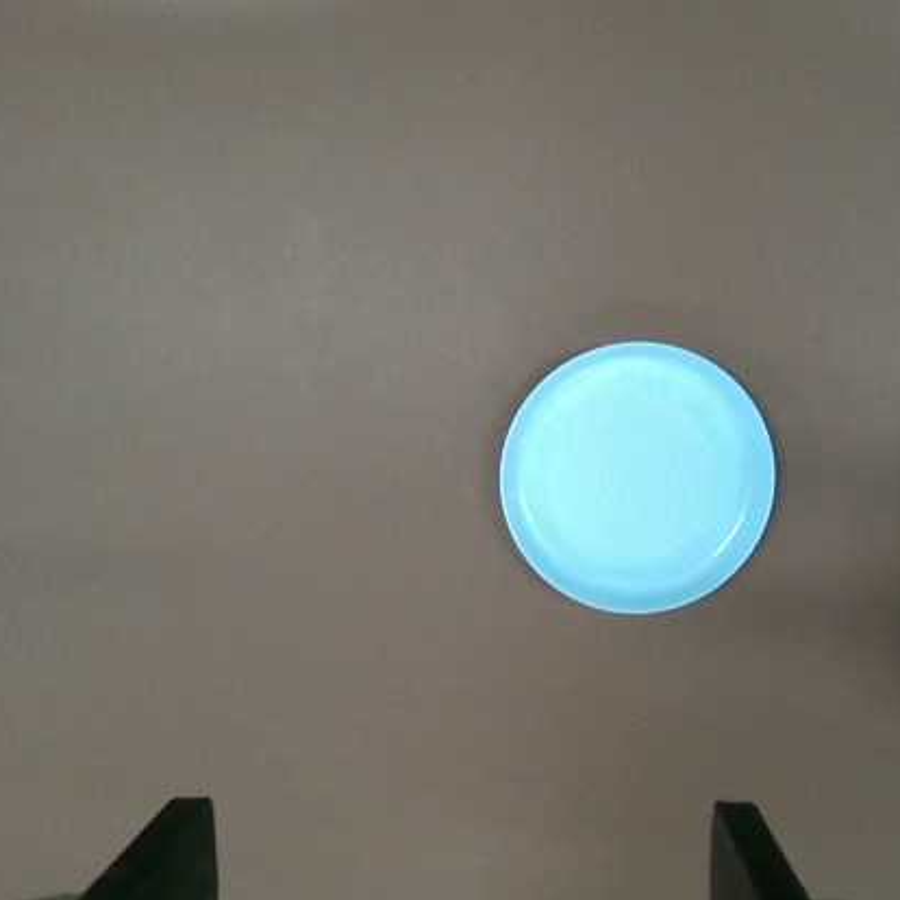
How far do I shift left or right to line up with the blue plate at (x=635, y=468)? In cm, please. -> Looks like 9.3 centimetres right.
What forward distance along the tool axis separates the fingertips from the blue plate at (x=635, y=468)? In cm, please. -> 43.2 centimetres more.
